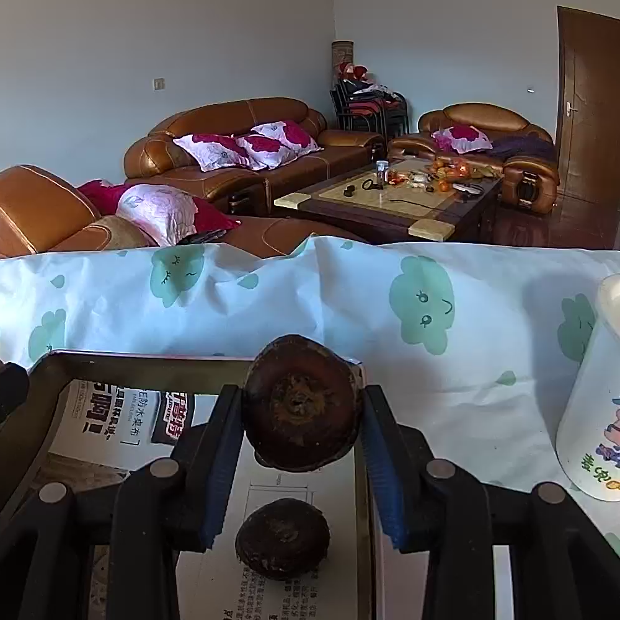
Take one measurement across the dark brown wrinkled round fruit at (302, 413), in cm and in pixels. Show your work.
Actual size ≈ 4.3 cm
Edge pixels: (302, 336), (302, 472)
Apparent size = 472 - 336 = 136 px
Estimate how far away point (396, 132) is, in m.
3.749
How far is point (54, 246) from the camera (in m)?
0.979
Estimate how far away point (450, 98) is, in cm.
350.3
